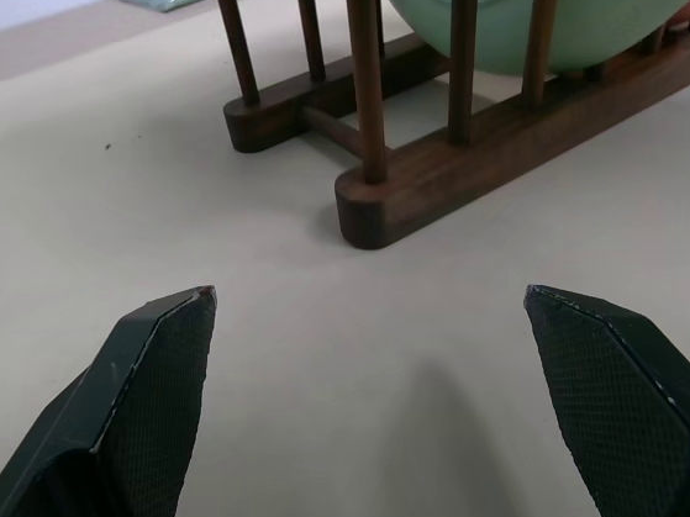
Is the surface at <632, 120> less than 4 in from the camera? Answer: No
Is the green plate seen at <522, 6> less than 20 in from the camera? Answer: Yes
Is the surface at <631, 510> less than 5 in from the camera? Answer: Yes
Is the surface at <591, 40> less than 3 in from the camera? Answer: No
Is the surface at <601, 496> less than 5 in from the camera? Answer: Yes
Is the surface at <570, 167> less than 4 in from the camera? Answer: No
